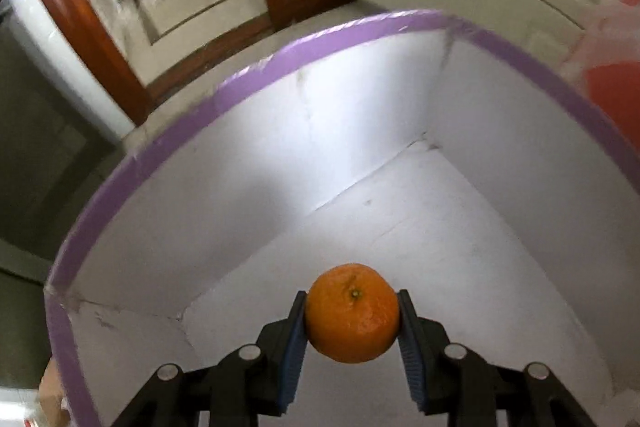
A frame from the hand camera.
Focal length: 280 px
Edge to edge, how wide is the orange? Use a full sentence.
Measured across, the orange comes to 3.5 cm.

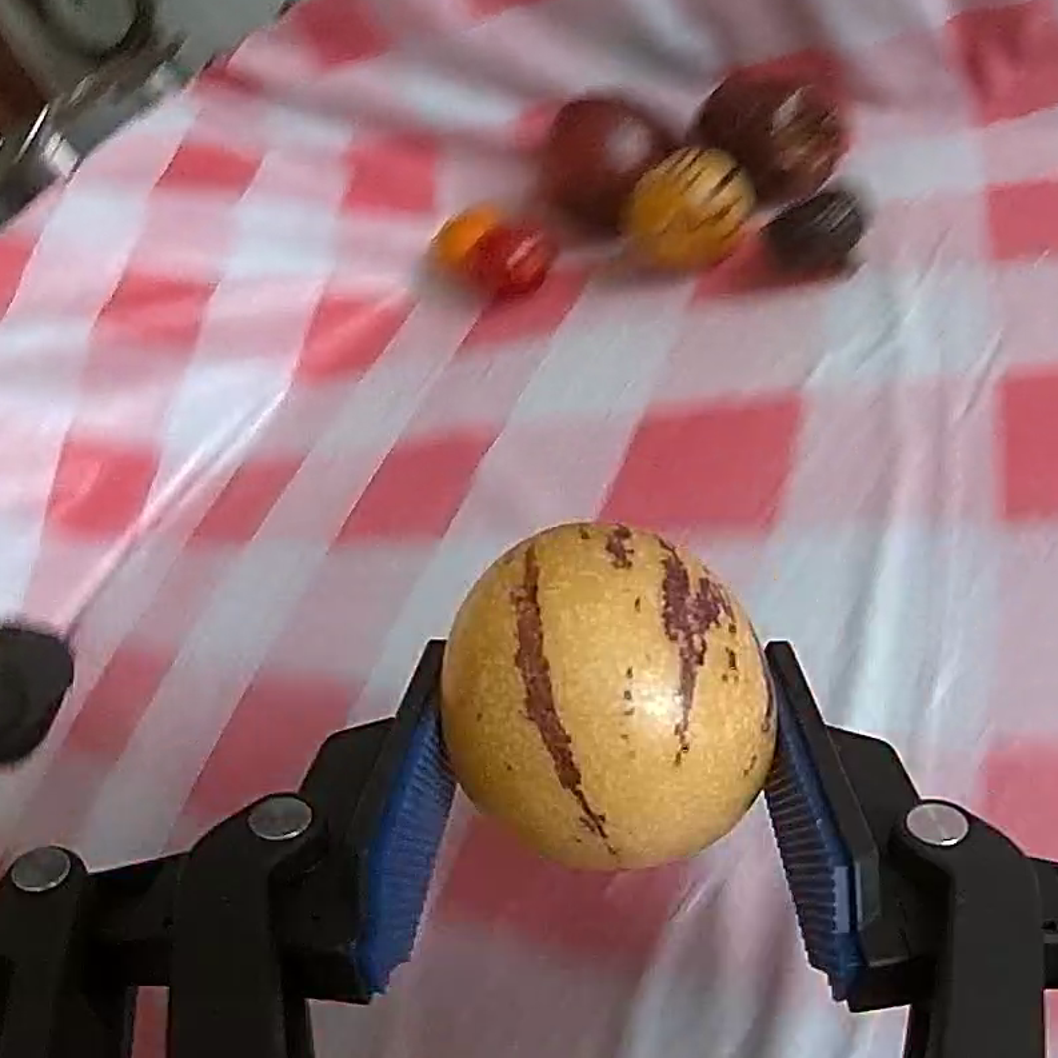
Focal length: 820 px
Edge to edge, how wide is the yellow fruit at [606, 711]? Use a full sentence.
Measured across, the yellow fruit at [606, 711] comes to 4.0 cm.

